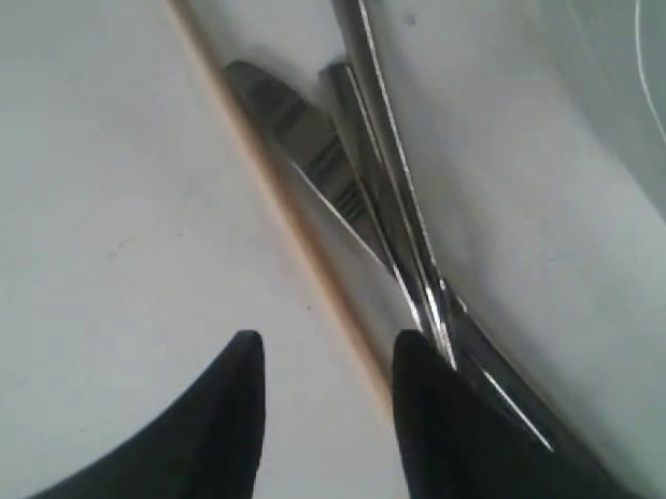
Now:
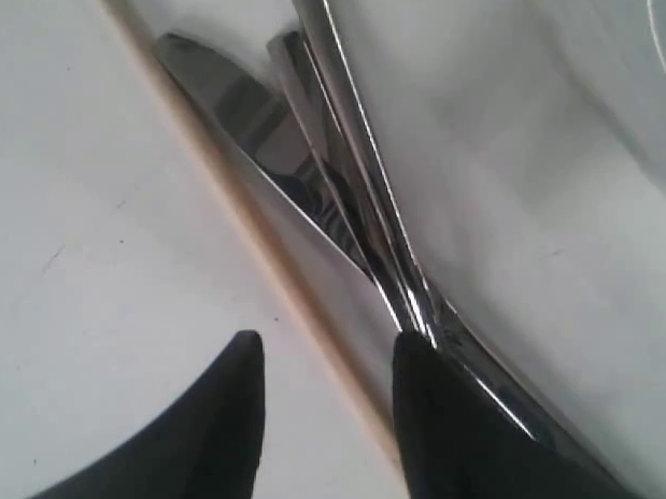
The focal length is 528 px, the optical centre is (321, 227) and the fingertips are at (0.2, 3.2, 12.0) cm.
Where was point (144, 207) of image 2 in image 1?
[203, 204]
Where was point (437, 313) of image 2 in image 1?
[451, 308]
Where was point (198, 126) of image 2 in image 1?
[255, 138]
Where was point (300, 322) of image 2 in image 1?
[330, 311]
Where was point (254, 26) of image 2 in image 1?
[308, 57]
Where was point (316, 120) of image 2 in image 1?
[355, 137]
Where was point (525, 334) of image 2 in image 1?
[527, 331]
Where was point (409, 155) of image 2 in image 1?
[431, 165]
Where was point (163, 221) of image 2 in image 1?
[217, 216]
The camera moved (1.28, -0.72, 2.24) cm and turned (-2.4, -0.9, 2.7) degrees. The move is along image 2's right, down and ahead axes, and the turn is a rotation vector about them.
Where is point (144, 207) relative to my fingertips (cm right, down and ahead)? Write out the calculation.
Match in image 1: (203, 204)
Lens distortion: small
Without the rotation = (203, 204) rotated by (2.4, 0.9, -2.7) degrees = (210, 187)
Parallax in x = 210 - 144 = 66 px
Pixels from centre = 210 - 321 = -111 px
Depth = (focal length · move right - pixels from centre · move ahead) / parallax = (528 · 1.28 - (-111) · 2.24) / 66 = (675.84 - (-248.64)) / 66 = 924.48 / 66 = 14.0 cm
Right of the camera = (x - centre x) · depth / focal length = (144 - 321) · 14.0 / 528 = -4.7 cm
Down from the camera = (y - centre y) · depth / focal length = (207 - 227) · 14.0 / 528 = -0.5 cm
Offset = (right, down, depth) - fingertips = (-4.7, -0.5, 14.0) - (0.2, 3.2, 12.0) = (-4.9, -3.7, 2.0) cm
Between the fingers? no
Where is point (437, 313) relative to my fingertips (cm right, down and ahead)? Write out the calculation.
Match in image 1: (451, 308)
Lens distortion: small
Without the rotation = (451, 308) rotated by (2.4, 0.9, -2.7) degrees = (462, 279)
Parallax in y = 279 - 313 = -34 px
Pixels from centre = 279 - 227 = 52 px
Depth = (focal length · move down - pixels from centre · move ahead) / parallax = (528 · (-0.72) - 52 · 2.24) / (-34) = (-380.16 - 116.48) / (-34) = -496.64 / (-34) = 14.6 cm
Right of the camera = (x - centre x) · depth / focal length = (437 - 321) · 14.6 / 528 = 3.2 cm
Down from the camera = (y - centre y) · depth / focal length = (313 - 227) · 14.6 / 528 = 2.4 cm
Offset = (right, down, depth) - fingertips = (3.2, 2.4, 14.6) - (0.2, 3.2, 12.0) = (3.0, -0.8, 2.6) cm
Between the fingers? no
